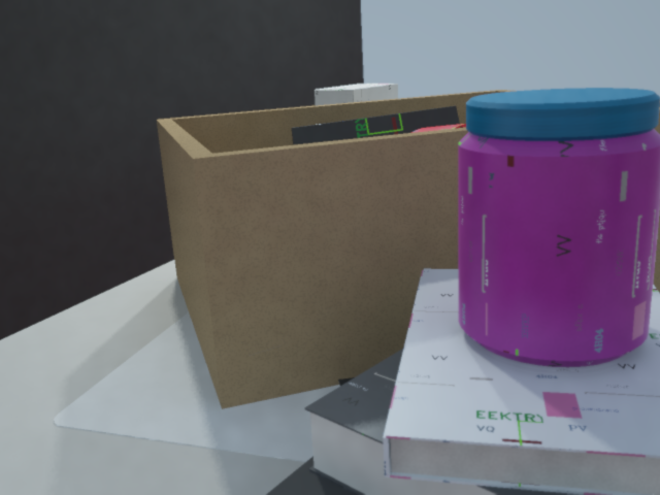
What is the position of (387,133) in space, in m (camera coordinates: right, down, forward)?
(0.056, -0.111, 0.641)

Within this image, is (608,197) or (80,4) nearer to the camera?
(608,197)

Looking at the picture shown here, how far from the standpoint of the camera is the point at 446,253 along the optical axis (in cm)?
46.8

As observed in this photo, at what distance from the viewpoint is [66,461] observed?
39.6 cm

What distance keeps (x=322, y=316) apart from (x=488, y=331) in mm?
172

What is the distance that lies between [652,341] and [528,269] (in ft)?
0.268

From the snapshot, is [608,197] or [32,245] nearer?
[608,197]

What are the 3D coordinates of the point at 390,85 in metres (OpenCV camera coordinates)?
(0.079, -0.211, 0.859)

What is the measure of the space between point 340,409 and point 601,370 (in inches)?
4.49

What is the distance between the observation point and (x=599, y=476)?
0.768ft

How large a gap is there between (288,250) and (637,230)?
22.1cm

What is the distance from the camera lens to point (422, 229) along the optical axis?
457 mm

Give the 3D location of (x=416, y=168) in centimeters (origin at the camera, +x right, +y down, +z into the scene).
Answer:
(5.8, -5.3, 44.3)

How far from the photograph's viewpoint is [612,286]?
0.892ft

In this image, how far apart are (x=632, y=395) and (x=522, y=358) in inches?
1.79

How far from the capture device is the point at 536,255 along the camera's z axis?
0.271 metres

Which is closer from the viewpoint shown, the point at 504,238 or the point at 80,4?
the point at 504,238

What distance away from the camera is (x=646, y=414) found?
9.84 inches

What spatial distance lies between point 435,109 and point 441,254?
9.06 inches

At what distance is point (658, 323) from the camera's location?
32.6 cm

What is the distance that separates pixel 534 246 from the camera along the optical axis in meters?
0.271
